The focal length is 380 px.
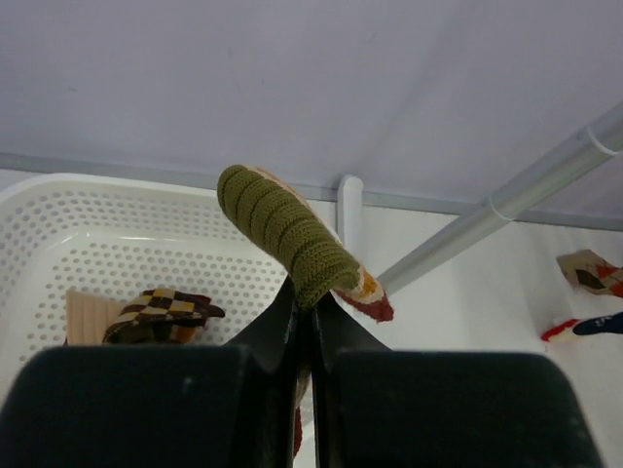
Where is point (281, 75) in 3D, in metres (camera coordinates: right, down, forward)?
(-0.032, -0.167, 0.396)

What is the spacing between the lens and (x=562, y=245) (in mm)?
609

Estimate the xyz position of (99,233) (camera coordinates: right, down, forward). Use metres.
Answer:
(-0.247, -0.003, 0.440)

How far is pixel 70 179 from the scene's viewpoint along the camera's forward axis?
38.1cm

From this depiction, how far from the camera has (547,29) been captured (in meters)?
0.361

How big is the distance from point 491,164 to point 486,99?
0.129m

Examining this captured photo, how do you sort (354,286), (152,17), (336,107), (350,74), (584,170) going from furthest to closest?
(336,107) > (350,74) > (152,17) > (584,170) > (354,286)

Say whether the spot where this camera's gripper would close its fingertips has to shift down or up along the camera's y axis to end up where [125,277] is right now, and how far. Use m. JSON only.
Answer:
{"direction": "down", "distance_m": 0.028}

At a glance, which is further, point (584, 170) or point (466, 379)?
point (584, 170)

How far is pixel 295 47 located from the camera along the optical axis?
368 mm

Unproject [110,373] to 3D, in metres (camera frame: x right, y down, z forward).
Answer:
(-0.017, 0.012, 0.033)

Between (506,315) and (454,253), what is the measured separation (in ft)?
0.943

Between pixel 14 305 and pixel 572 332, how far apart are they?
2.260ft

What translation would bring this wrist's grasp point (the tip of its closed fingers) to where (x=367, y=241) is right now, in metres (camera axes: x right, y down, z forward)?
(0.079, -0.011, 0.378)

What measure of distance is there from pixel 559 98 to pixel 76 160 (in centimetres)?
60.1

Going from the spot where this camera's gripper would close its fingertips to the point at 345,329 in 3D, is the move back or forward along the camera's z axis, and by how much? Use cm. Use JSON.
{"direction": "back", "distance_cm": 6.0}

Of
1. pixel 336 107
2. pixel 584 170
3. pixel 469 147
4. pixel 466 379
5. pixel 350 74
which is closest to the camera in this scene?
pixel 466 379

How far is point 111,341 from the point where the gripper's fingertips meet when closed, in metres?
0.288

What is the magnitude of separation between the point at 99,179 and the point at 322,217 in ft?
0.893

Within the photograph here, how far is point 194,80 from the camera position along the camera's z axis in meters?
0.397

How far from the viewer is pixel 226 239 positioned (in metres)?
0.461

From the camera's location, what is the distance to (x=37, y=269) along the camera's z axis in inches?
15.99

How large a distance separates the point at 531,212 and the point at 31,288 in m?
0.713

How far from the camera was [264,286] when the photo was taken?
45.7 cm

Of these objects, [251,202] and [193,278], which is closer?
[251,202]

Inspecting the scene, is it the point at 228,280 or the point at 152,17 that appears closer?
the point at 152,17

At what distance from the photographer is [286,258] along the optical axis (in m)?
0.111
